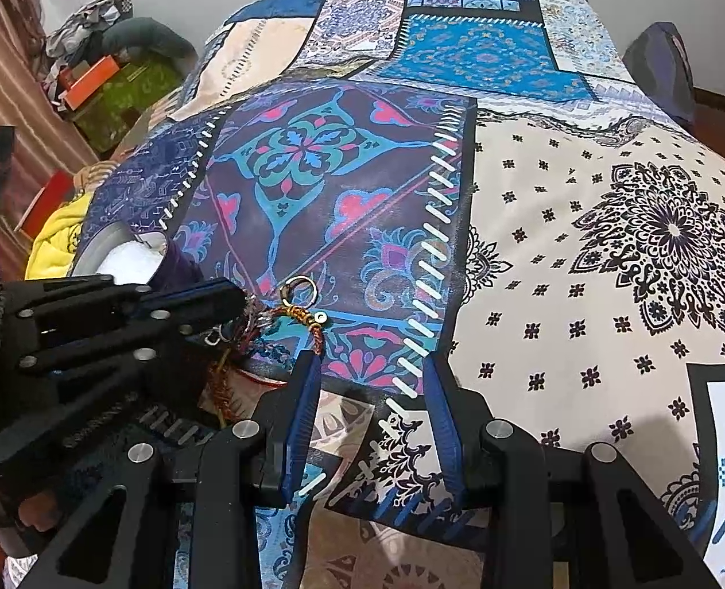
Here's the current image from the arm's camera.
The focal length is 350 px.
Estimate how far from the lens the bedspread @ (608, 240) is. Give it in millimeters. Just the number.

116

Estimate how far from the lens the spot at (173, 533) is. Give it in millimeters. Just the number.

60

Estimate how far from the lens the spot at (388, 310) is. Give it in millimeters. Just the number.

172

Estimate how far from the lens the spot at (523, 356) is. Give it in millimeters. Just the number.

115

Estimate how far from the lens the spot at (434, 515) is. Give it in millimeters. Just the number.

92

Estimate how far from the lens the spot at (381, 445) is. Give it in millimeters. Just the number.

133

